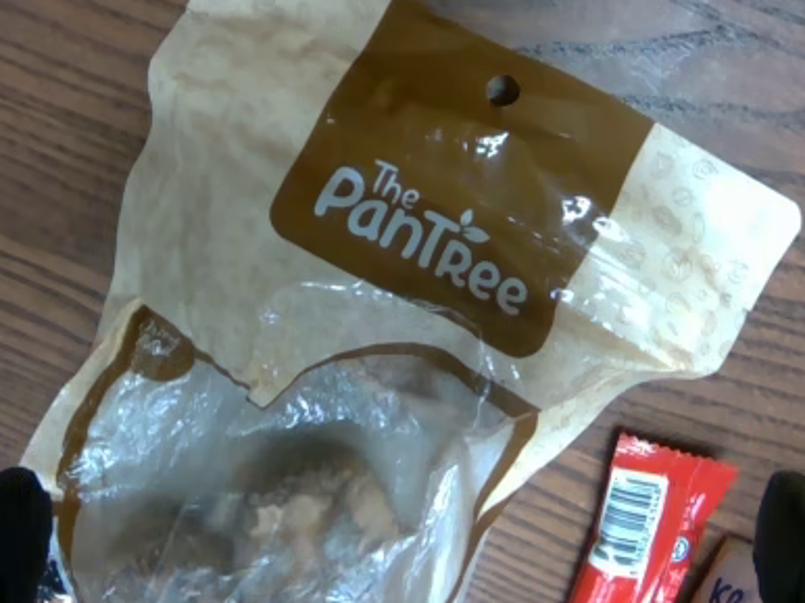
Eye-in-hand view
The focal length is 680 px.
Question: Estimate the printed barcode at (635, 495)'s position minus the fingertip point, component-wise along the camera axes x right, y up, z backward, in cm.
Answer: (6.9, -3.0, -9.4)

